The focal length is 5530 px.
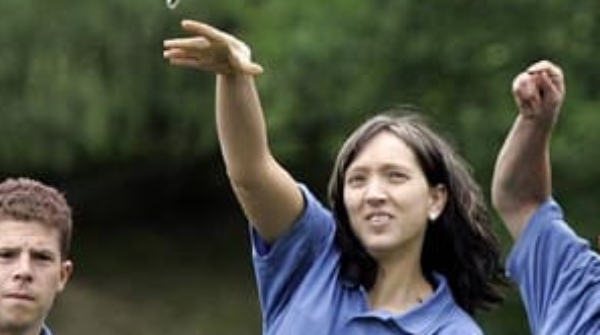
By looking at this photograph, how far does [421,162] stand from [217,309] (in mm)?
52179

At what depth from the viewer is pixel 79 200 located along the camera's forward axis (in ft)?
216

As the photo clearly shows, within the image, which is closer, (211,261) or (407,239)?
(407,239)

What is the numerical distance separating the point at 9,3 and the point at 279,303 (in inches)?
1367

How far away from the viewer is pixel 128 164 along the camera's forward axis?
217 feet

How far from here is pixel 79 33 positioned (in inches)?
1950

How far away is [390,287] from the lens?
13.6 meters

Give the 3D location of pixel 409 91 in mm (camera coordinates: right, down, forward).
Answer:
(780, -542, 39555)

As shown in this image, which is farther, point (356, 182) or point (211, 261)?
point (211, 261)

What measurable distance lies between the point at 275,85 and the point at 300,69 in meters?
0.23

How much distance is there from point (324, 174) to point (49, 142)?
502cm

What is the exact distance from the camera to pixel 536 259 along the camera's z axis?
1436cm

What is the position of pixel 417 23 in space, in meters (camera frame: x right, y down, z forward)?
(0.83, -1.03, 39.40)

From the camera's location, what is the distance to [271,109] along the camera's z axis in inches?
1572

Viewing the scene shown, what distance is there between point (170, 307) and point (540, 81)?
51.7 metres

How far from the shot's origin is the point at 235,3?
47.5m

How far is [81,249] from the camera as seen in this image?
68.6 meters

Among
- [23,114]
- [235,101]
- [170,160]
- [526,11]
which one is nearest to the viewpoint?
[235,101]

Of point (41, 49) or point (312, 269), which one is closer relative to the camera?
point (312, 269)

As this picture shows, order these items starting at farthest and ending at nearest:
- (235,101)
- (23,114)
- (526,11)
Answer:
(23,114), (526,11), (235,101)

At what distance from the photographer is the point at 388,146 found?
535 inches

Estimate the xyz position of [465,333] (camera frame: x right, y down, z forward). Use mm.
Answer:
(406, 408, 13541)

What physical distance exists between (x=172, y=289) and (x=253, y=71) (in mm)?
54076
